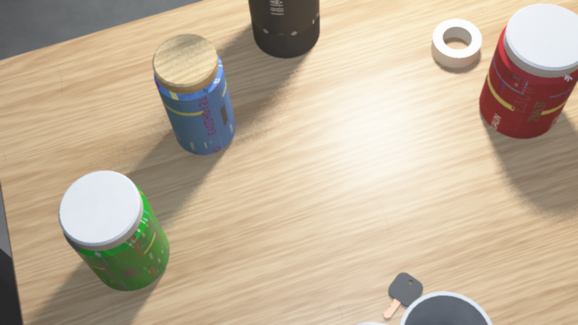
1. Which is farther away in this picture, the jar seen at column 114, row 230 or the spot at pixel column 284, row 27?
The spot at pixel column 284, row 27
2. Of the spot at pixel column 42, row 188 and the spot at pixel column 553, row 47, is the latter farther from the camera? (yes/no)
No
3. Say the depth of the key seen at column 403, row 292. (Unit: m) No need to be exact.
Around 0.66 meters
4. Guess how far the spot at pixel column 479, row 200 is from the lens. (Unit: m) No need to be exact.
Around 0.70 meters
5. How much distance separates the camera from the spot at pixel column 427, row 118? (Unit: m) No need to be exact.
Around 0.75 meters
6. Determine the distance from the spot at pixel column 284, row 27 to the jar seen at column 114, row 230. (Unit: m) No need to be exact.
Around 0.29 meters
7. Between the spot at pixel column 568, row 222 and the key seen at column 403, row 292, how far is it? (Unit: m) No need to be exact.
Around 0.18 meters
